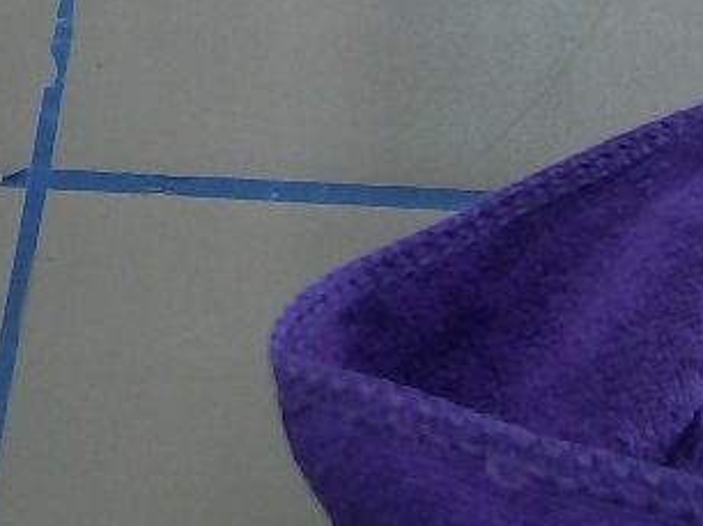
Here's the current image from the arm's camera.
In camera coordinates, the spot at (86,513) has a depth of 46.4 cm.
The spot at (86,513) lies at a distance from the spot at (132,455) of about 3.0 cm.
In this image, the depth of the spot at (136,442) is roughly 46.7 cm.
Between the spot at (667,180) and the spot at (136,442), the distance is 36.7 cm.
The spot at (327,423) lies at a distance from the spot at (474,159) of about 35.7 cm.
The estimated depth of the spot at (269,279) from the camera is 47.4 cm.
